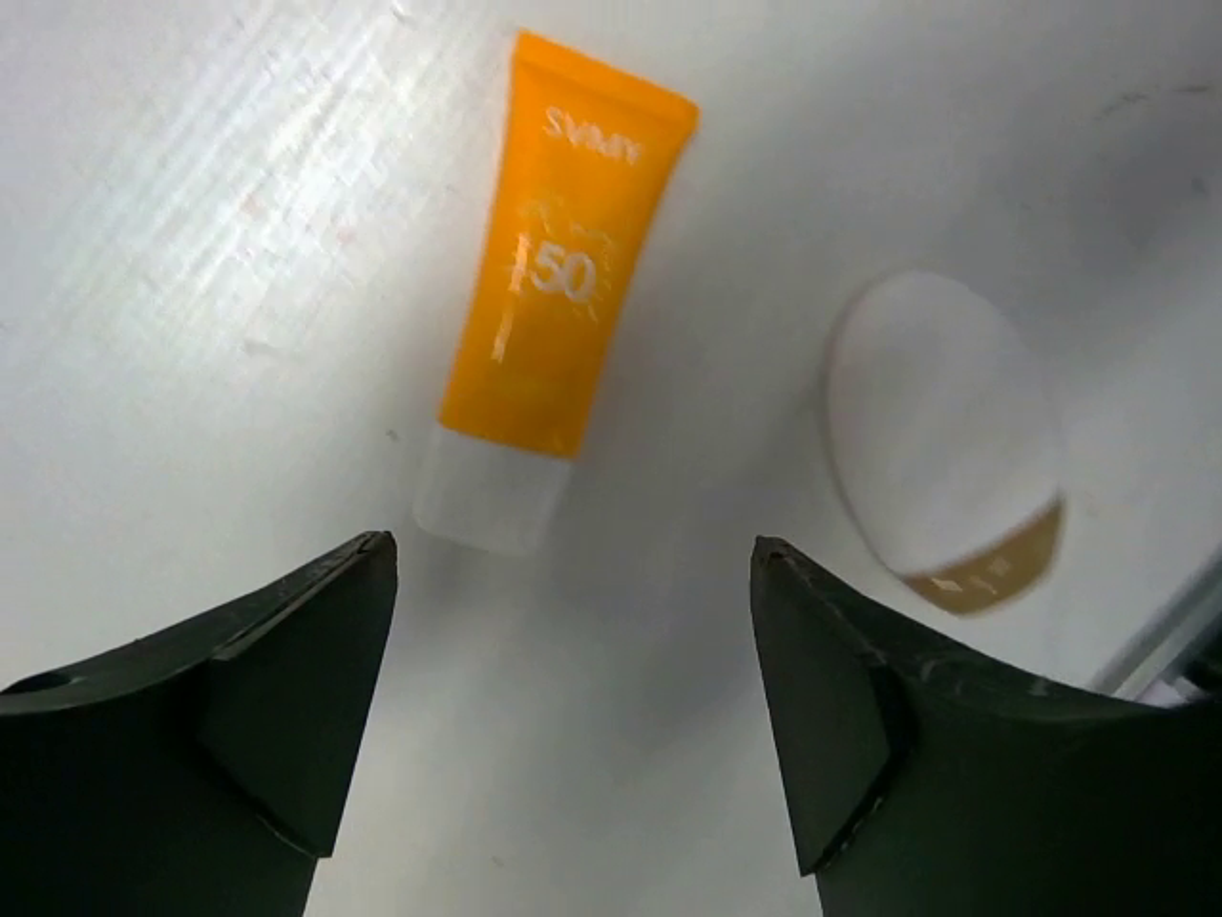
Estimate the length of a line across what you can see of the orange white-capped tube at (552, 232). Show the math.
Physical size ≈ 12.2 cm
Edges: (442, 536), (612, 67)
Size in pixels = √((612 − 442)² + (536 − 67)²) = 499 px
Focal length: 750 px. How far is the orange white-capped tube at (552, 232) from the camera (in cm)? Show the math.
Distance from the camera = focal length × physical size ÷ size in pixels = 750 × 12.2 ÷ 499 = 18.3 cm
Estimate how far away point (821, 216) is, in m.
0.193
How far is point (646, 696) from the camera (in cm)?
22.8
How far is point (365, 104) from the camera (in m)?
0.167
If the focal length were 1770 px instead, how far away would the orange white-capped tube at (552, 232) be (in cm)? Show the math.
Distance from the camera = focal length × physical size ÷ size in pixels = 1770 × 12.2 ÷ 499 = 43.3 cm
